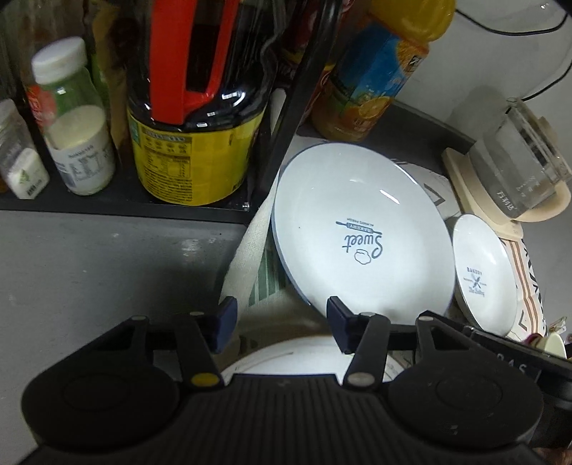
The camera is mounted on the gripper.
1. Quick one: depth of the surface at x=473, y=171?
The surface at x=473, y=171 sits about 13.1 inches away.
2. Report the depth value at the orange juice bottle near x=372, y=79.
Around 9.0 inches.
3. Need depth of the surface at x=137, y=129 from the camera.
It's 5.4 inches away.
4. the depth at the surface at x=394, y=238?
Roughly 10.7 inches from the viewpoint.
5. hey which is further back, the surface at x=87, y=199 or the surface at x=470, y=103
Probably the surface at x=470, y=103.
6. How far does the surface at x=226, y=111 lie from the point of view of this shot?
I'd estimate 5.4 inches.
7. Give me the range from the camera to the surface at x=469, y=78.
Depth: 11.4 inches.
8. How far apart, point to point, are the surface at x=394, y=238 and the orange juice bottle near x=372, y=79?
It comes to 6.8 inches.
